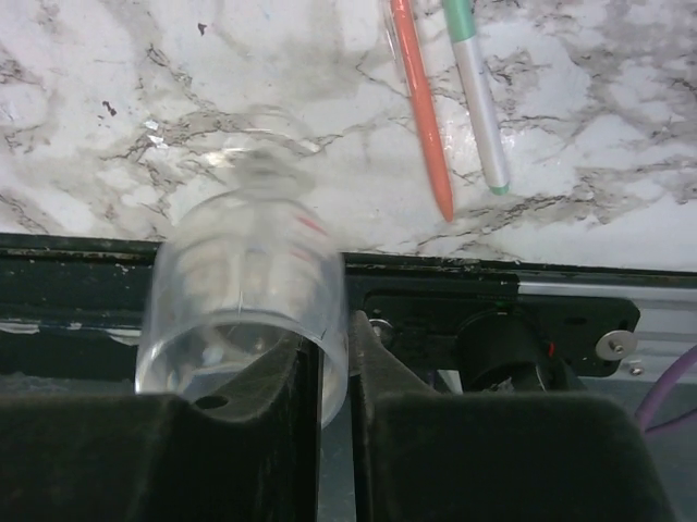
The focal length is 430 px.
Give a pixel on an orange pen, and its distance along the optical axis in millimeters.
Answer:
[423, 108], 244 millimeters

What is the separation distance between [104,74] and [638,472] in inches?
12.02

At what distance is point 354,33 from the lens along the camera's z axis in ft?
0.759

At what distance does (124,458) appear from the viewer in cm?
3.0

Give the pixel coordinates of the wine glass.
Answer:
[243, 317]

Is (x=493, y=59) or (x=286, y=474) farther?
(x=493, y=59)

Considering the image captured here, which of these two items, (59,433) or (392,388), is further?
(392,388)

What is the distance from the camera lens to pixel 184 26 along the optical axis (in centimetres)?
23.5

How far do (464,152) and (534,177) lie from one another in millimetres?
48

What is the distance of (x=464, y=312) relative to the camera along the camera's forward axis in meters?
0.315

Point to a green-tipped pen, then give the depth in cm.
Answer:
[477, 99], 24.0 cm

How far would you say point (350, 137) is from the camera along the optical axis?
261 millimetres

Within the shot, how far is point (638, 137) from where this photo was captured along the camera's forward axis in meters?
0.250

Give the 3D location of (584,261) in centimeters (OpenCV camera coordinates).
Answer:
(16.2, -0.2, 29.5)

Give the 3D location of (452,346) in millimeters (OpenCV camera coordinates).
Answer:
(78, 64, 332)

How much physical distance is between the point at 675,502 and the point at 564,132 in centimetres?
40.6

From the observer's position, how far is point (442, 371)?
13.99 inches

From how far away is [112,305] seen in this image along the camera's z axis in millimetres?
342

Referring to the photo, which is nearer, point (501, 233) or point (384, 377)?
point (384, 377)

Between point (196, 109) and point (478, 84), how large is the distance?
0.546 feet
